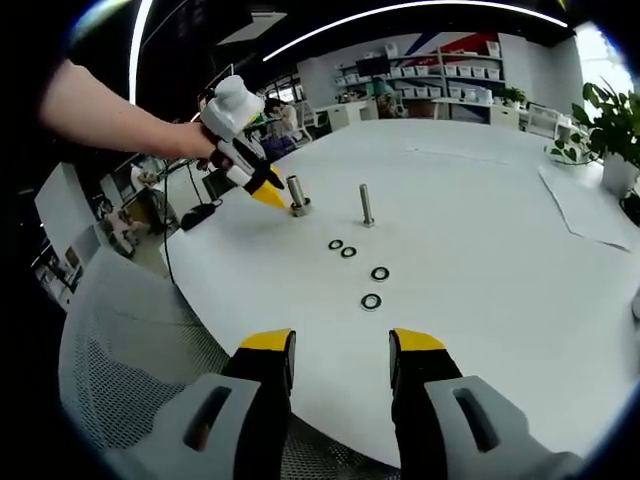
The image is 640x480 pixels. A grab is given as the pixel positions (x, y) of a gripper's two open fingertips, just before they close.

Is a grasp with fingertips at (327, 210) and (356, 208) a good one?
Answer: No

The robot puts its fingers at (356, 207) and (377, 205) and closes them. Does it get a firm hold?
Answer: Yes

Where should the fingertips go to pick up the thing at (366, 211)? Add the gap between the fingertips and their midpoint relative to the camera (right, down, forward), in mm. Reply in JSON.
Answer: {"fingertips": [[350, 208], [382, 203]], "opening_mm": 44, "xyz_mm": [44, -44, 277]}

